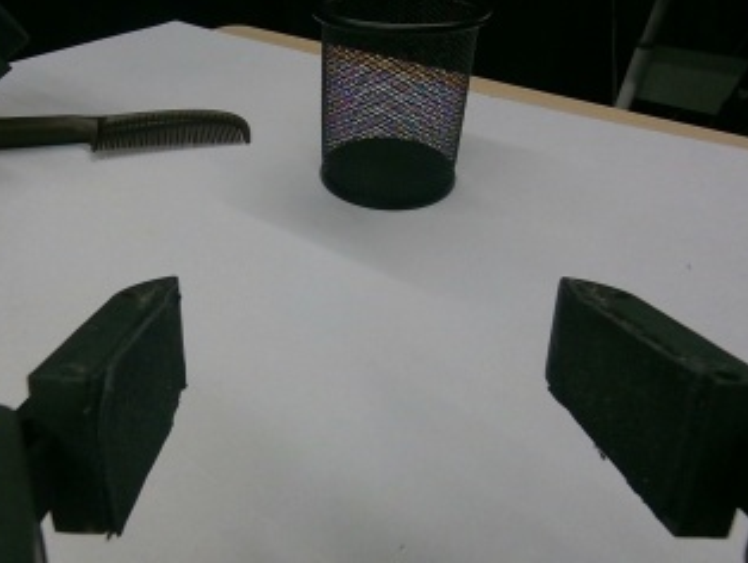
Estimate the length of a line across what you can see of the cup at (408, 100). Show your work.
True size: about 7.5 cm
Edges: (322, 100), (465, 100)
Size in the image = 465 - 322 = 143 px
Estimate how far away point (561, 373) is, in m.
0.095
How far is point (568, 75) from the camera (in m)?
1.791
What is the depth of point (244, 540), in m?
0.155
